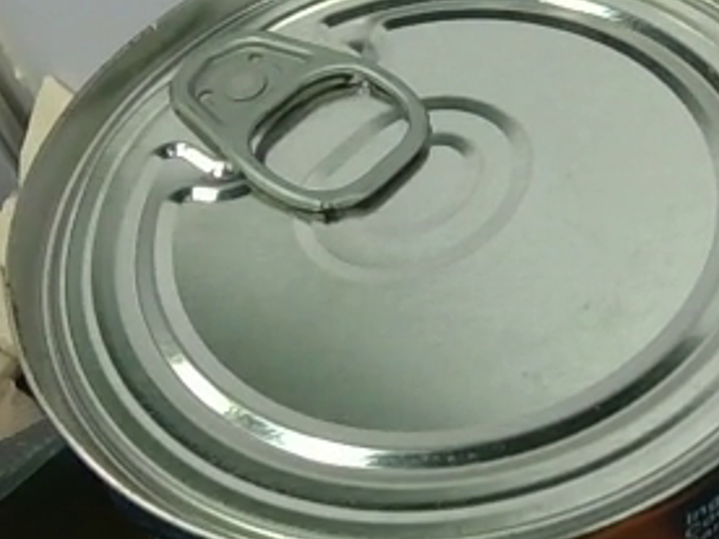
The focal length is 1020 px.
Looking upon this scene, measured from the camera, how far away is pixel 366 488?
8.4 centimetres

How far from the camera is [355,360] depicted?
0.092m

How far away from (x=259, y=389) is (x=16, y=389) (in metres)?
0.609

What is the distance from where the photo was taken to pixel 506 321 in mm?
92

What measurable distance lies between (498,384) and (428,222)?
0.067 feet

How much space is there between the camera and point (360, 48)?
0.391ft

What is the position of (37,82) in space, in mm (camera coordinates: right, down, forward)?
(-220, -130, 737)

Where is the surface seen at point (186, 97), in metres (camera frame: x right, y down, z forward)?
(-0.018, -0.018, 0.113)

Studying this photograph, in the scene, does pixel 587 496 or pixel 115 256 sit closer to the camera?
pixel 587 496

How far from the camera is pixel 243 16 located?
12.6 centimetres

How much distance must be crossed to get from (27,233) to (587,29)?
64mm

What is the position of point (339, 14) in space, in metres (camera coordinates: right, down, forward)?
(-0.002, -0.031, 0.123)

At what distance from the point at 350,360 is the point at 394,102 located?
1.25 inches

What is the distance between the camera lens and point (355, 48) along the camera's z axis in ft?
0.391

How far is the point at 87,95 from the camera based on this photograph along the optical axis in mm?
121

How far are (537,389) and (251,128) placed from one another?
44 millimetres

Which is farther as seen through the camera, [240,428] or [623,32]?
[623,32]

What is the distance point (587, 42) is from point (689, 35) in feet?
0.037

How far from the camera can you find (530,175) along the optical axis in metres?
0.102

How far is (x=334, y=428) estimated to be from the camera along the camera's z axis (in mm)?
88

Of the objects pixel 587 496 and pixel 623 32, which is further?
pixel 623 32
